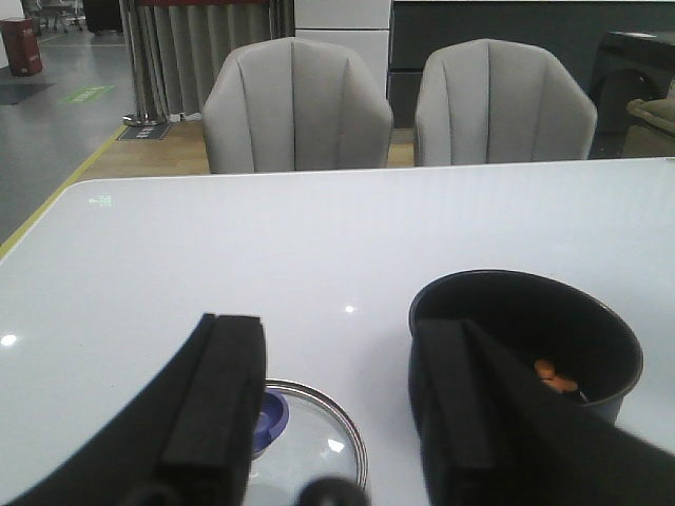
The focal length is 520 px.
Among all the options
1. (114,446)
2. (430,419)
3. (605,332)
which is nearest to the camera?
(114,446)

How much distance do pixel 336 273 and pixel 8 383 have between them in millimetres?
350

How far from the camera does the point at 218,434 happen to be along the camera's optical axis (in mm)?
77

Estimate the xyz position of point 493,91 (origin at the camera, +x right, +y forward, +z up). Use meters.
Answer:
(0.420, 1.413, 0.376)

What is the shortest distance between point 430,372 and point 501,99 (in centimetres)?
142.9

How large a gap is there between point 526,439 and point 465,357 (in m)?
0.03

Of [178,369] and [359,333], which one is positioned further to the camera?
[359,333]

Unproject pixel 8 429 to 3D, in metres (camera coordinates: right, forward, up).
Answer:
(-0.267, 0.422, -0.162)

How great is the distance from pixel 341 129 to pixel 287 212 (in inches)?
24.82

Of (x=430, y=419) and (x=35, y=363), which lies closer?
(x=430, y=419)

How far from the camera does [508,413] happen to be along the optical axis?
8.3 centimetres

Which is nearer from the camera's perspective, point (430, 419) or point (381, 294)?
point (430, 419)

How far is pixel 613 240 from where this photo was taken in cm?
72.2

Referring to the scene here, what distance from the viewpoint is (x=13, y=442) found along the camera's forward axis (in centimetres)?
41.1

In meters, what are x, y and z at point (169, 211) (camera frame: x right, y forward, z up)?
(-0.258, 0.792, 0.028)

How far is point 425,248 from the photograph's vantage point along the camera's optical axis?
2.292 ft

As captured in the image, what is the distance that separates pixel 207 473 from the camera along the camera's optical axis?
73mm

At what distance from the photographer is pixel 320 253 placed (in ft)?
2.24

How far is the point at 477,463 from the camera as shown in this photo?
0.264ft

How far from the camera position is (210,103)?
1265 mm

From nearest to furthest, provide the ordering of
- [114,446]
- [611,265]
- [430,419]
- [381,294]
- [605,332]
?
[114,446] < [430,419] < [605,332] < [381,294] < [611,265]

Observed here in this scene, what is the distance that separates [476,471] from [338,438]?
361 millimetres

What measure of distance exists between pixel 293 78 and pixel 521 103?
2.019 ft
